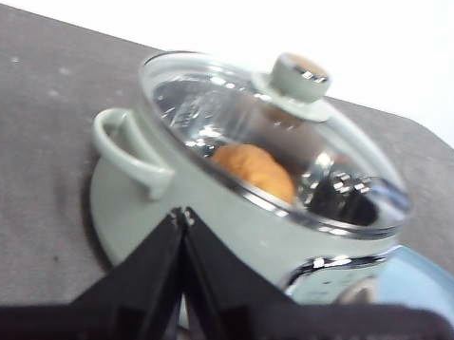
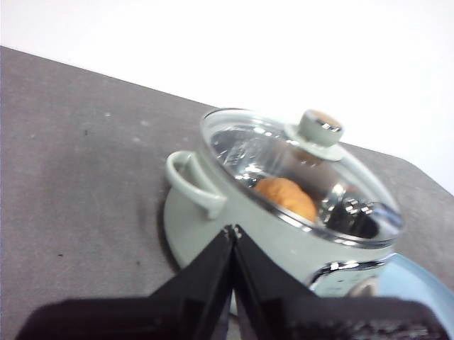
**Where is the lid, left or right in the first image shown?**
right

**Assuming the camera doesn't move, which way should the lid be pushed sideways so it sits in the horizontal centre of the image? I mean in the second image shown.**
left

